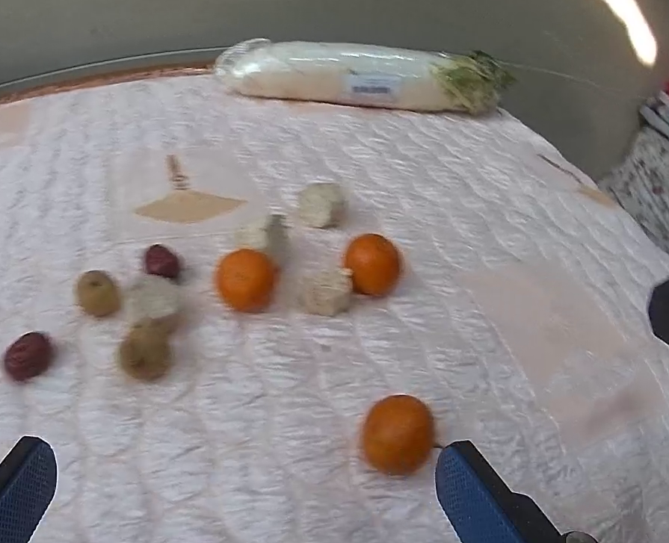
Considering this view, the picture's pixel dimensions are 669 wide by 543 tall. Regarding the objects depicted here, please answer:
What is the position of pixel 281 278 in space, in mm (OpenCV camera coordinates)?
(-30, 4, 262)

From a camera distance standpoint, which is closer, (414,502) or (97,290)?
(414,502)

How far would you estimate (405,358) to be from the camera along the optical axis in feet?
0.751

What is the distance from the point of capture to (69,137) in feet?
1.244

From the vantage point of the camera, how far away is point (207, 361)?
210 millimetres

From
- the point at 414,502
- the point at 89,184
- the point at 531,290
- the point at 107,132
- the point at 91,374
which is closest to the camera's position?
the point at 414,502

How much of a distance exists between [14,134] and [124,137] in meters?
0.138

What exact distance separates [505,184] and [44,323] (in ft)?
1.244

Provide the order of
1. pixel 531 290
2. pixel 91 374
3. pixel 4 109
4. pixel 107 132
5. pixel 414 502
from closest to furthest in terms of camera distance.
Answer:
1. pixel 414 502
2. pixel 91 374
3. pixel 531 290
4. pixel 107 132
5. pixel 4 109

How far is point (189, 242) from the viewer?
0.907 ft

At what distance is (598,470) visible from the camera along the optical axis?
0.190 metres

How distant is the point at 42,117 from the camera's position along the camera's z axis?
0.417 metres

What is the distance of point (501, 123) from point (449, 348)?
1.252ft

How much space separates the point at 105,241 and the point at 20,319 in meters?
0.079

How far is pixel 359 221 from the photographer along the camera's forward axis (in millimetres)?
317

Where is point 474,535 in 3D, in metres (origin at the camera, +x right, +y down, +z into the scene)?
(0.033, 0.055, 0.085)

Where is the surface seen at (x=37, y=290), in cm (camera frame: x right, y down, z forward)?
(-17.0, 0.8, 22.6)

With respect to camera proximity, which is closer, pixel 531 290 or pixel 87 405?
pixel 87 405

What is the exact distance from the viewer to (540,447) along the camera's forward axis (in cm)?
19.8

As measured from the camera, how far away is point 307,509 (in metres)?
0.162

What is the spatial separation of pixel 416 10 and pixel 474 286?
68.9 centimetres

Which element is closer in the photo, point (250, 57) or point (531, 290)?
point (531, 290)

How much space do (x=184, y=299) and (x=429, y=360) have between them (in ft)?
0.440
